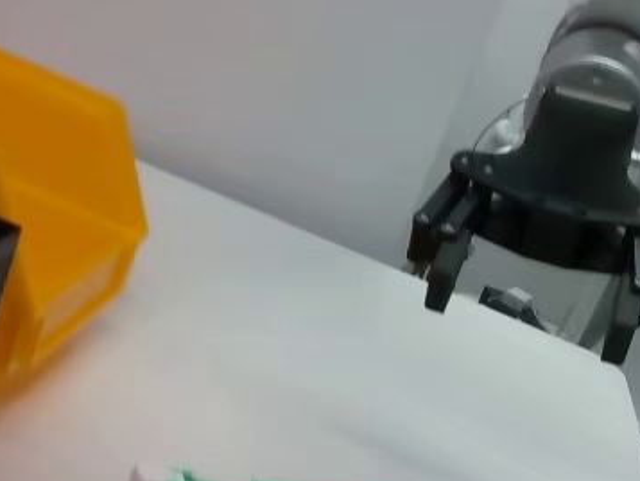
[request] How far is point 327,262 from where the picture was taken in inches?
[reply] 33 inches
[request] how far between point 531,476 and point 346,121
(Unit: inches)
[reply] 15 inches
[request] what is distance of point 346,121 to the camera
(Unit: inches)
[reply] 35 inches
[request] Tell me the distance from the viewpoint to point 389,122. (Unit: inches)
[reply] 35 inches
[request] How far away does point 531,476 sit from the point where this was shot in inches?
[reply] 25 inches
